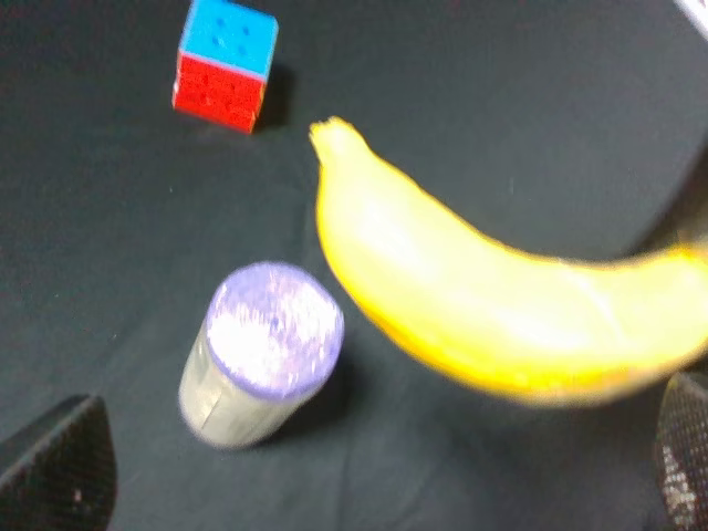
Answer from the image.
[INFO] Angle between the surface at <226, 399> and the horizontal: 88 degrees
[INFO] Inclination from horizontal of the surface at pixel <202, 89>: 89 degrees
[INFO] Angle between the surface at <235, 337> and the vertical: 86 degrees
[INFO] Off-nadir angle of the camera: 31 degrees
